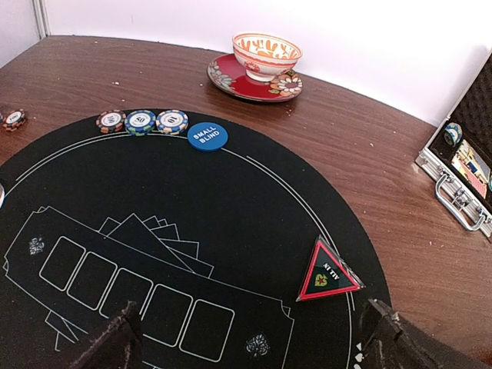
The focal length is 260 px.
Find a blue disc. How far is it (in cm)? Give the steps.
Location: (207, 136)
Opposite edges: (187, 137), (227, 137)
Size in pixels = 227 - 187 = 40 px
Actual size: about 4.8 cm
Depth = focal length * actual size / size in pixels = 260 * 4.8 / 40 = 31.2 cm
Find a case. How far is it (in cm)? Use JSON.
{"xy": [457, 167], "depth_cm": 35.0}
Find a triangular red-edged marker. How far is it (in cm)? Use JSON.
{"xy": [328, 277], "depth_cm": 22.2}
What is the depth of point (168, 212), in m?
0.239
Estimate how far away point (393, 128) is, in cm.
42.0
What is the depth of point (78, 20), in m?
0.468
